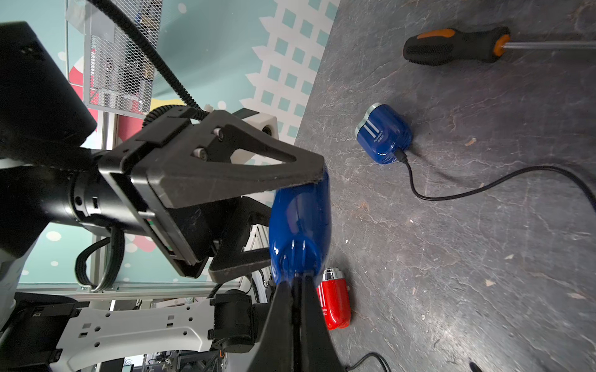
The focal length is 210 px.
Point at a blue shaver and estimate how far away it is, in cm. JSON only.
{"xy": [299, 225], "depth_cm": 10.4}
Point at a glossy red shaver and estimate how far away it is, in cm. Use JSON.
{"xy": [334, 302], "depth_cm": 27.8}
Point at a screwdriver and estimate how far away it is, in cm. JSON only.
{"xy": [458, 44], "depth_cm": 19.4}
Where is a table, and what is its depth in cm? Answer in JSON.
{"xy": [483, 258], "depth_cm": 17.0}
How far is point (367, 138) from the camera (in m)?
0.27
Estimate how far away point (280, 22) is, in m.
0.52
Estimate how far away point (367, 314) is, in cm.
26.1
